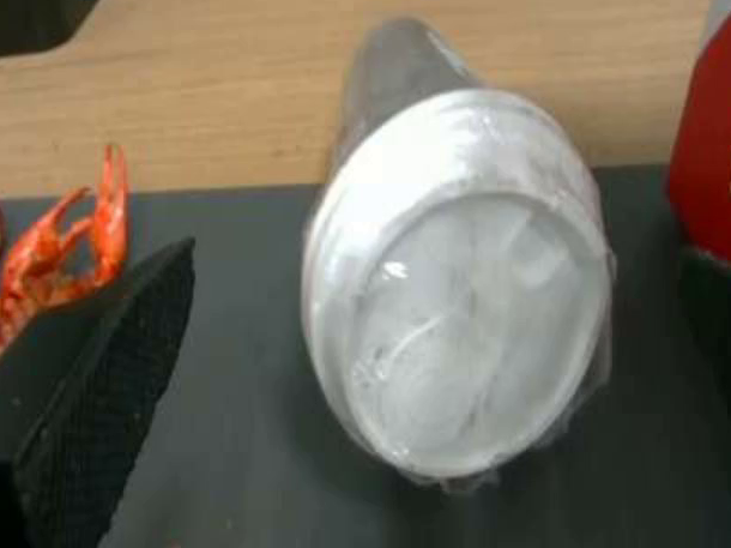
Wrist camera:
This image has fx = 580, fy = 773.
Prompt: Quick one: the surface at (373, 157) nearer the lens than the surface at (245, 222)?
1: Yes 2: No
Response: 1

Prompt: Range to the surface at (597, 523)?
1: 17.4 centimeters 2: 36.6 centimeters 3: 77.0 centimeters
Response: 1

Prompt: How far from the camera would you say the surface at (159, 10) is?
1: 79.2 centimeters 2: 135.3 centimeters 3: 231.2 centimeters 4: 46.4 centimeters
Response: 4

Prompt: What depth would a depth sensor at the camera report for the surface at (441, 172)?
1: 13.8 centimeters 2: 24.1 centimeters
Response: 1

